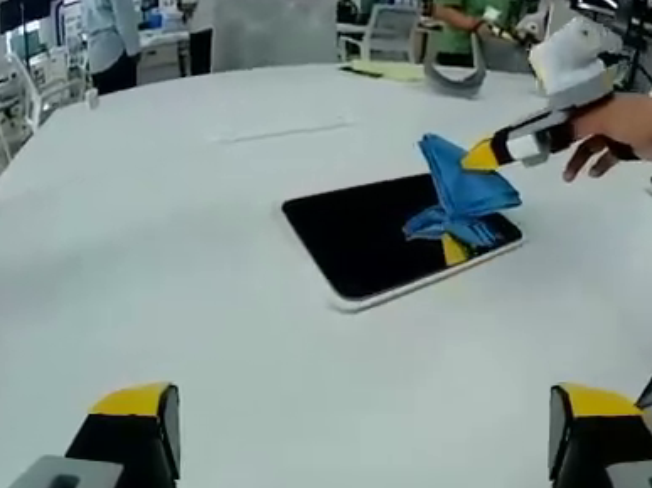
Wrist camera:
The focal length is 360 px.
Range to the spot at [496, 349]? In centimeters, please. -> roughly 25.0 cm
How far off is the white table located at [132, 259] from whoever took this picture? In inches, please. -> roughly 12.7 in
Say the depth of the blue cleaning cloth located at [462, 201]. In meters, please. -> roughly 0.368 m
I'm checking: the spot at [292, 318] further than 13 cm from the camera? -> yes
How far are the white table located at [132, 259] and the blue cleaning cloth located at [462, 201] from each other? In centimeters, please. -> roughly 35.3 cm
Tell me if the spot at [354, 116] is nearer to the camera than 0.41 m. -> no
